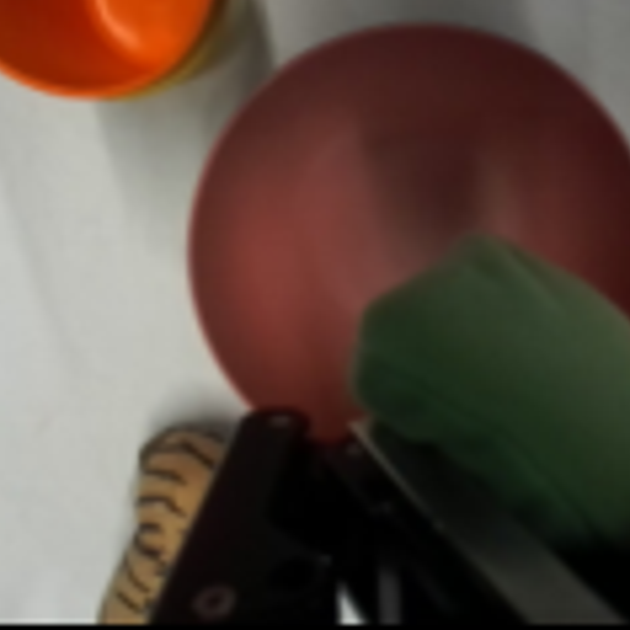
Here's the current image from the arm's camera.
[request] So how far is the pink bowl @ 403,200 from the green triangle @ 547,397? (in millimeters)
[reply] 197 millimeters
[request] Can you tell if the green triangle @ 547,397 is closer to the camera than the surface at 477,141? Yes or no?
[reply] yes
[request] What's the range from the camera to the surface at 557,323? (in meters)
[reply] 0.105 meters
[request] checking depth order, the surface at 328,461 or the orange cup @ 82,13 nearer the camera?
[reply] the surface at 328,461
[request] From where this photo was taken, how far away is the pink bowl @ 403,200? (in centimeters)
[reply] 28.4 centimeters
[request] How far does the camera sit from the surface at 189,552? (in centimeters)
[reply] 8.9 centimeters
